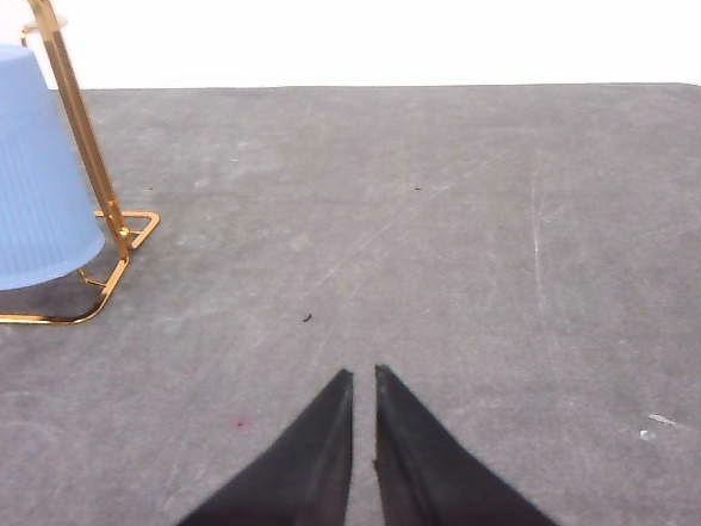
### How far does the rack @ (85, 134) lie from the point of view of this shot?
31.7 cm.

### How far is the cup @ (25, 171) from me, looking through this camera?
26.8 cm.

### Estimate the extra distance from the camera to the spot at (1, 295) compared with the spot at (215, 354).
4.9 cm.

